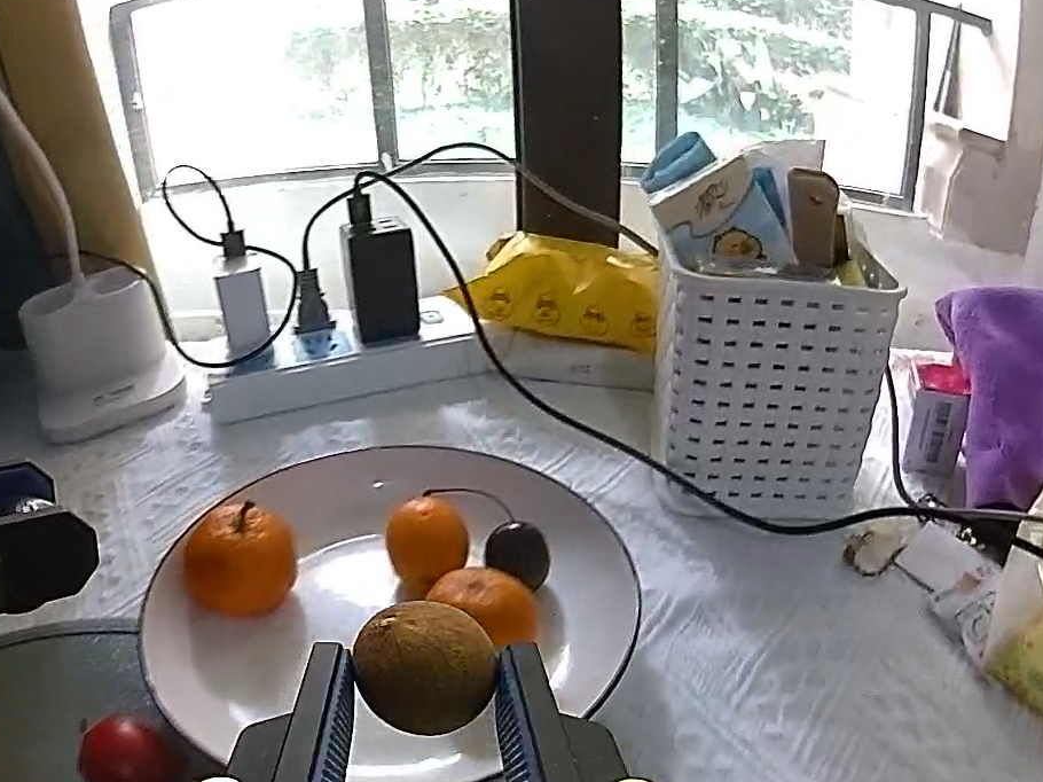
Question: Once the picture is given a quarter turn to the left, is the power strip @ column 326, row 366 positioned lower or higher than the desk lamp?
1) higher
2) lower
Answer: 1

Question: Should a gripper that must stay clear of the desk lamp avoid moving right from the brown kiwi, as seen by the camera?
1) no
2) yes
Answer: 1

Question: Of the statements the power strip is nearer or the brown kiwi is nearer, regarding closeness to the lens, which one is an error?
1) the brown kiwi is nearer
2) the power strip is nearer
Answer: 2

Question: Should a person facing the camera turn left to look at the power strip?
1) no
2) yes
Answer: 1

